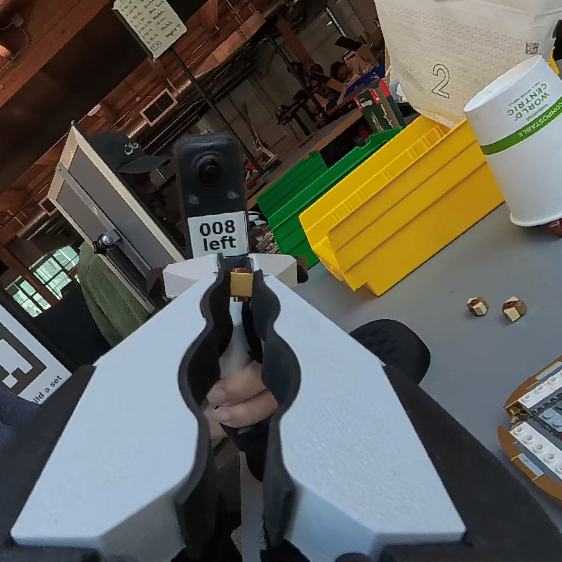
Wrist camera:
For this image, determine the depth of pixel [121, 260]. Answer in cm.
I'd estimate 79.6 centimeters.
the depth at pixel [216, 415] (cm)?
About 26.7 centimeters.
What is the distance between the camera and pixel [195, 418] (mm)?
The camera is 80 millimeters from pixel [195, 418].
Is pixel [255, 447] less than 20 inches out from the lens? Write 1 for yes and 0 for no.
1
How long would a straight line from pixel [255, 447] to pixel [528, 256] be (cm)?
Around 28.7 centimeters, point to point.
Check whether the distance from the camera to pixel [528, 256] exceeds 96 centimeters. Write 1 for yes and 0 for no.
0
